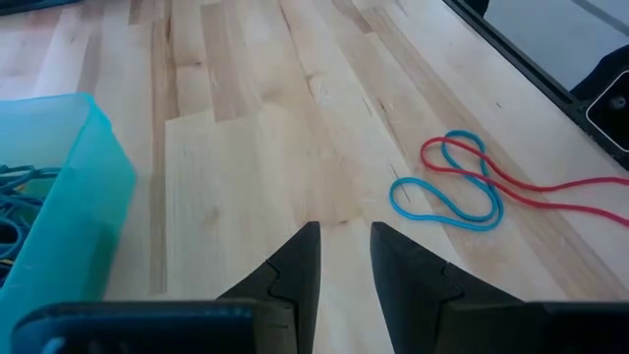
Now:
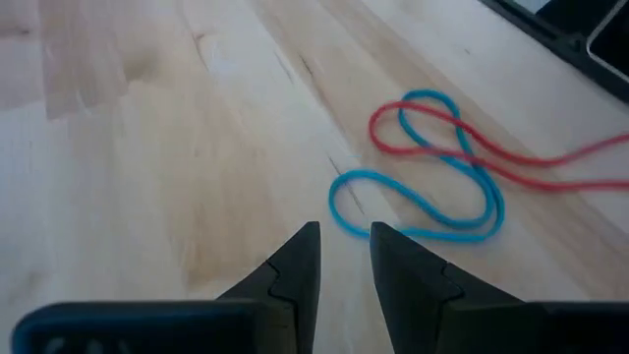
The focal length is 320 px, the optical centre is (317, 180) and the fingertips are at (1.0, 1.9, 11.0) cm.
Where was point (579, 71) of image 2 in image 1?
[581, 129]
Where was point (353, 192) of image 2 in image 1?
[405, 190]
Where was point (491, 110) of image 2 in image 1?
[508, 150]
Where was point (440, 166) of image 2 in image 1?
[465, 182]
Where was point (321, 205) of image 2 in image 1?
[384, 196]
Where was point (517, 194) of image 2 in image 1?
[514, 205]
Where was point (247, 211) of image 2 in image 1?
[337, 193]
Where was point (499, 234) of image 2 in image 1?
[497, 228]
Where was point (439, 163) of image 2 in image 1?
[464, 180]
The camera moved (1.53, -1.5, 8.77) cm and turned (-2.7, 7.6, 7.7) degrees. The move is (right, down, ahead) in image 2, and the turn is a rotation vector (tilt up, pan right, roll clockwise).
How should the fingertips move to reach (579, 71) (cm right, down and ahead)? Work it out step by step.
In image 1: (581, 129)
Lens distortion: small
Corrected for the turn = (581, 129) rotated by (2.7, -7.6, -7.7) degrees = (510, 89)
Shift in x = 510 - 579 = -69 px
Pixels from centre = 510 - 317 = 193 px
Depth = (focal length * move right - pixels from centre * move ahead) / shift = (320 * 1.53 - 193 * 8.77) / (-69) = (489.6 - 1692.61) / (-69) = -1203.01 / (-69) = 17.4 cm
Right of the camera ~ 14.5 cm
Down from the camera ~ -6.0 cm
From the fingertips = (right, down, depth) - fingertips = (14.5, -6.0, 17.4) - (1.0, 1.9, 11.0) = (13.5, -7.9, 6.4) cm
Between the fingers? no
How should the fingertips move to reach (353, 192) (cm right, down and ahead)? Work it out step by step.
In image 1: (405, 190)
Lens distortion: small
Corrected for the turn = (405, 190) rotated by (2.7, -7.6, -7.7) degrees = (360, 166)
Shift in y = 166 - 192 = -26 px
Pixels from centre = 166 - 180 = -14 px
Depth = (focal length * move down - pixels from centre * move ahead) / shift = (320 * (-1.5) - (-14) * 8.77) / (-26) = (-480 - (-122.78)) / (-26) = -357.22 / (-26) = 13.7 cm
Right of the camera = (x - centre x) * depth / focal length = (353 - 317) * 13.7 / 320 = 1.5 cm
Down from the camera = (y - centre y) * depth / focal length = (192 - 180) * 13.7 / 320 = 0.5 cm
From the fingertips = (right, down, depth) - fingertips = (1.5, 0.5, 13.7) - (1.0, 1.9, 11.0) = (0.5, -1.4, 2.7) cm
Between the fingers? no
